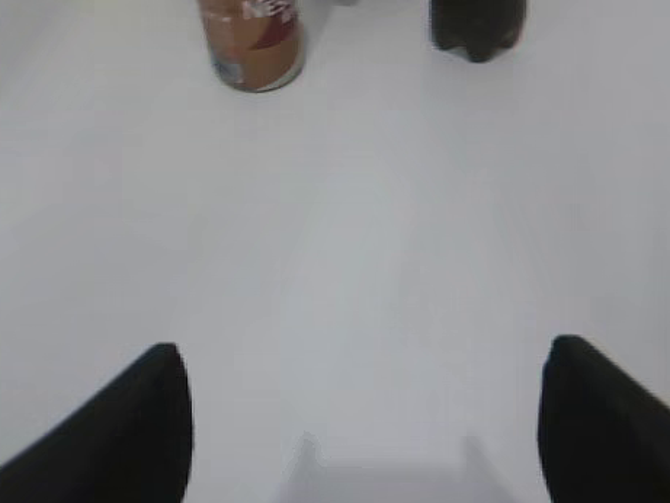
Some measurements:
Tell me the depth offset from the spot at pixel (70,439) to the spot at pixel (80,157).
0.262 m
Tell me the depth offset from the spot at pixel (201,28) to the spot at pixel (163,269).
-0.095 m
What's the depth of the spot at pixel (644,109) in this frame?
0.354 m
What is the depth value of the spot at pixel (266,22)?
0.342 m
